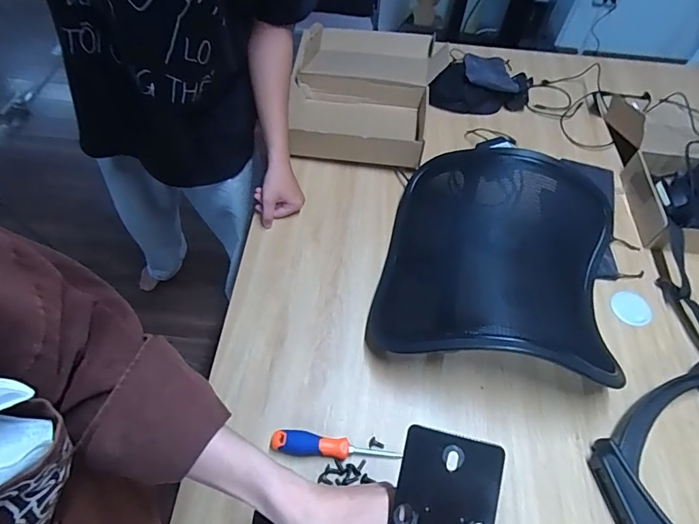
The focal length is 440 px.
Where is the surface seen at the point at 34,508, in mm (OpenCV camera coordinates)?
(-199, 156, 274)

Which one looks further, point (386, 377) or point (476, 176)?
point (476, 176)

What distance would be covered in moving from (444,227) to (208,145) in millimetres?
504

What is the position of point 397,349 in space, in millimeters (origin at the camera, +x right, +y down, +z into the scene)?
(70, 127, 636)

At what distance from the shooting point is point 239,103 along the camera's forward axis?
2.741 ft

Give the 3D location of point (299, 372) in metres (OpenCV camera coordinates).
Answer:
(-0.080, 0.177, 0.700)

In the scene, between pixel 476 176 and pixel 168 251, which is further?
pixel 168 251

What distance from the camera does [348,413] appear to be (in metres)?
0.67

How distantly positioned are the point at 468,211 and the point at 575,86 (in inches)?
23.74

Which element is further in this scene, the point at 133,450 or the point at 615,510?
the point at 615,510

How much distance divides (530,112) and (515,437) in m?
0.81

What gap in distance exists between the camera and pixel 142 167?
36.50 inches

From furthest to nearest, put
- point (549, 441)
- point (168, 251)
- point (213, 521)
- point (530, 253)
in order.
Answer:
point (168, 251)
point (530, 253)
point (549, 441)
point (213, 521)

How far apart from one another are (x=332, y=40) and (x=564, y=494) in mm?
1144

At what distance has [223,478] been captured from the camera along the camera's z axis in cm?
33.9

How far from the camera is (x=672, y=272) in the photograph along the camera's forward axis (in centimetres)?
82.5

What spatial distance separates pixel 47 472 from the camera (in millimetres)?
263

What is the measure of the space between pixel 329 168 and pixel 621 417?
69.4 cm

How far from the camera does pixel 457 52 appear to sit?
48.18 inches

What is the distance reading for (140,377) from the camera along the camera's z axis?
13.78 inches

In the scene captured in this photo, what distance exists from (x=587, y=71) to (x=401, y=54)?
19.25 inches

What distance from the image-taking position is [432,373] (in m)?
0.71

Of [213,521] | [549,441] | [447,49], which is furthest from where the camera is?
[447,49]
